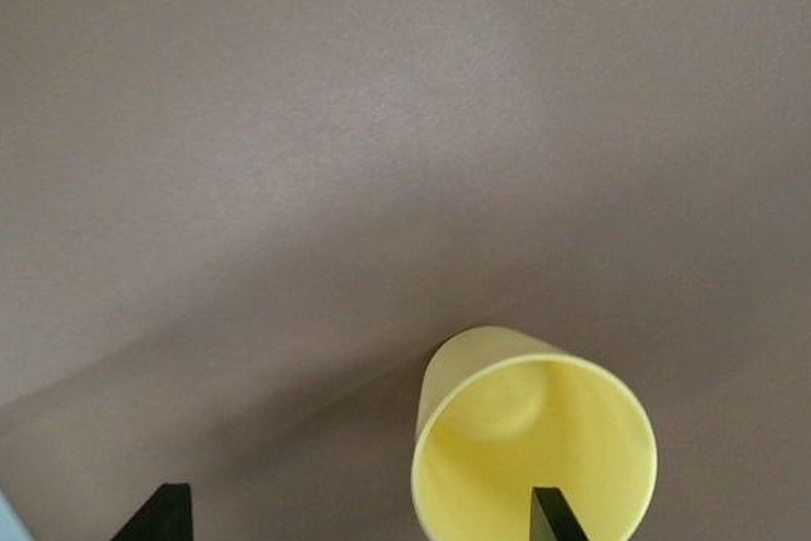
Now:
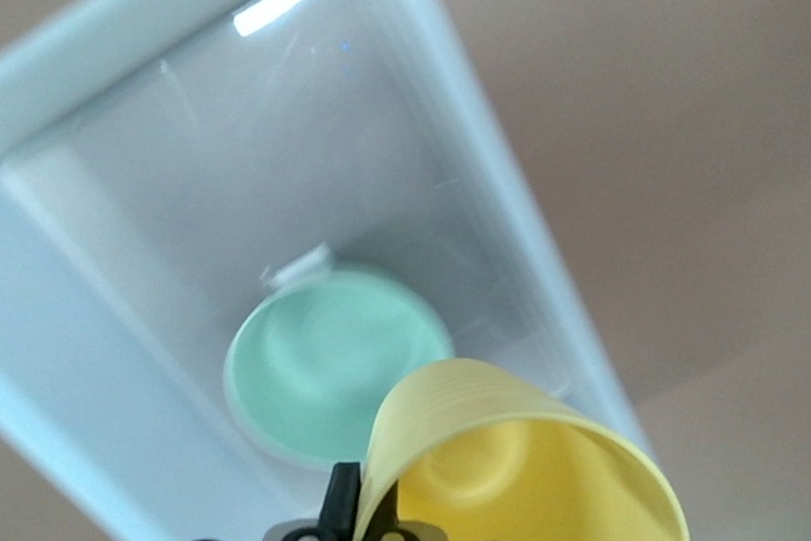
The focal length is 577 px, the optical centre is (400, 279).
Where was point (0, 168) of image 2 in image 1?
out of view
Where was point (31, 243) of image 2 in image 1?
out of view
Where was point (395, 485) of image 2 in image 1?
on the gripper
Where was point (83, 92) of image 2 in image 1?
out of view
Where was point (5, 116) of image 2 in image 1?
out of view
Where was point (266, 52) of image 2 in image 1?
out of view
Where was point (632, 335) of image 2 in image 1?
out of view
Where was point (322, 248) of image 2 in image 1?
out of view
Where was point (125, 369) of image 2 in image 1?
out of view
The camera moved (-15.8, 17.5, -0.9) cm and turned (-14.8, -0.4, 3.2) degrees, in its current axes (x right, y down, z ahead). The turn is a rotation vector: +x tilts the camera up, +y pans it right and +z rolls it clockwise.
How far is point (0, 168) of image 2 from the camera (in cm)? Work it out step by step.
Match in image 1: out of view, so can't triangulate
Depth by eye ≈ 29.7 cm
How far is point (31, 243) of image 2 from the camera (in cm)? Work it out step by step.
Match in image 1: out of view, so can't triangulate
Depth by eye ≈ 30.3 cm
